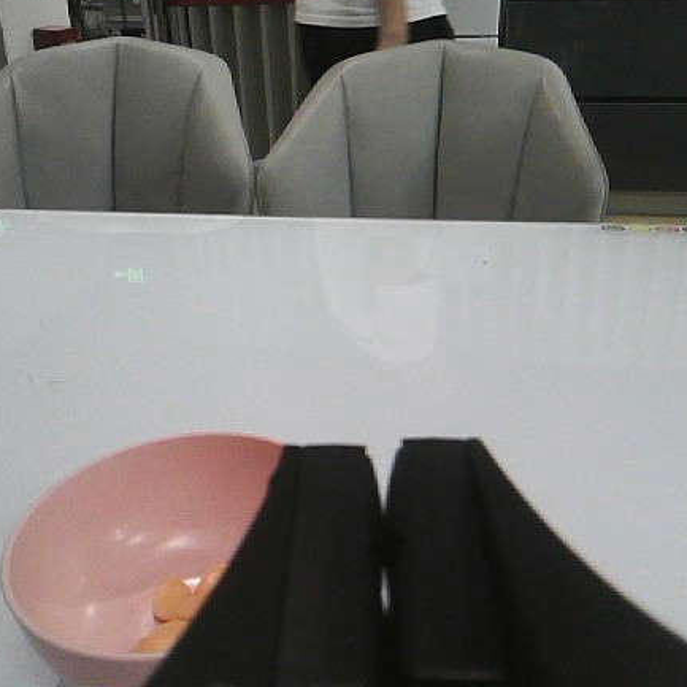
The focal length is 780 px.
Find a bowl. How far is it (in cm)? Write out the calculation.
Pixel: (164, 508)
Edge pixels: (55, 484), (194, 579)
Size in pixels = sqrt((194 - 55)^2 + (579 - 484)^2) = 168 px
Actual size: about 7.7 cm
Distance from the camera = focal length * actual size / size in pixels = 780 * 7.7 / 168 = 35.8 cm
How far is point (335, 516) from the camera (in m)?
0.09
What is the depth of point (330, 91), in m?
1.14
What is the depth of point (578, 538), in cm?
39.6
